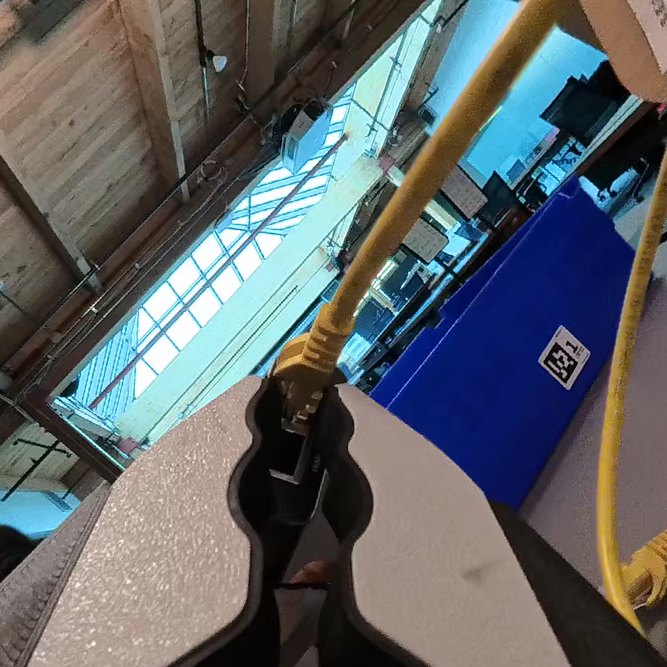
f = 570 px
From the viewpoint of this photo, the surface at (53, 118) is 4039 mm away.
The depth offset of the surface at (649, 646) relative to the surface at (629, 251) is -405 mm.
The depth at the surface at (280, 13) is 5558 mm.
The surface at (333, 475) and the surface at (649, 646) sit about 56 mm from each other.
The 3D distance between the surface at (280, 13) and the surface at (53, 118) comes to 2436 mm.
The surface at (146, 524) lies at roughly 83 mm from the camera.
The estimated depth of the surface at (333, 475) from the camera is 104 mm.
